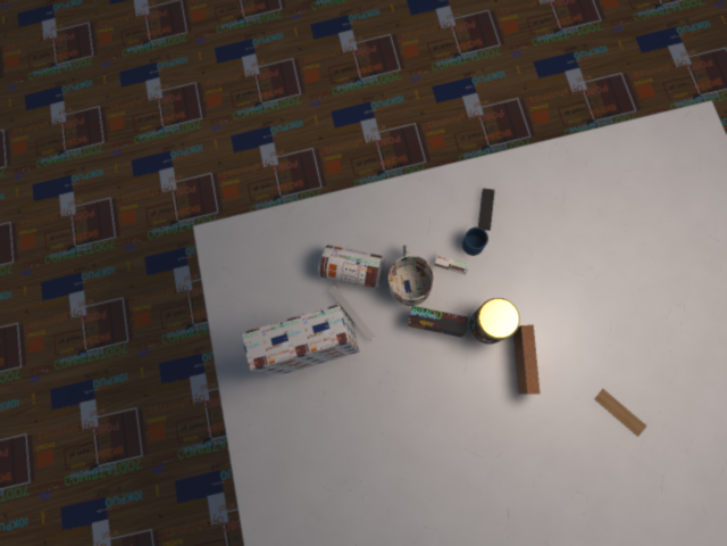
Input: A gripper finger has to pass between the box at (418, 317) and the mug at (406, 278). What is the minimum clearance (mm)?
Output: Around 7 millimetres.
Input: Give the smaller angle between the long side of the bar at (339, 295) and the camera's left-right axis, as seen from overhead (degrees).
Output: Around 52 deg.
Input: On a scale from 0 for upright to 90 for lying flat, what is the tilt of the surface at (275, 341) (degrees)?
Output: Around 90 deg.
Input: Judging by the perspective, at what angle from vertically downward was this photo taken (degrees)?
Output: Around 13 deg.
